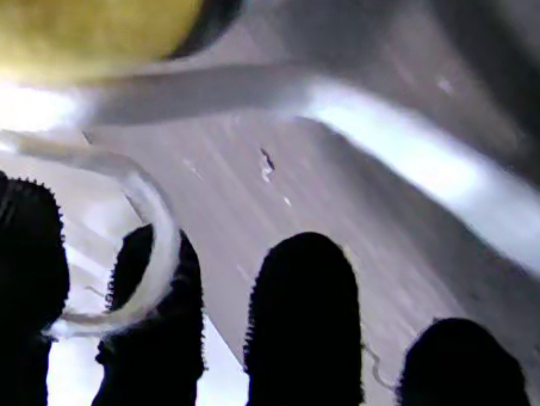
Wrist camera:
(1) Between the surface at (492, 262) and the surface at (501, 22), what's closest to the camera?
Solution: surface at (501, 22)
(2) Distance between the surface at (492, 262) and the surface at (508, 137) please
I need it in inches. A rough figure will do. Just the number.
Solution: 1
(3) Say the depth of the surface at (525, 128). I need it in inches. A rough figure will do. Just the number.
Solution: 3
(4) Range to the surface at (486, 174)? I need it in inches. A rough figure will do. Just the number.
Solution: 3
(5) Is distance camera to the surface at (538, 290) smaller than 3 inches? Write 1 for yes and 0 for no.
Solution: 0
(6) how far away is the surface at (501, 22) from the surface at (478, 170)
I need it in inches. A rough figure will do. Just the number.
Solution: 1
(7) please estimate depth for the surface at (478, 170)
I need it in inches. A rough figure will do. Just the number.
Solution: 4
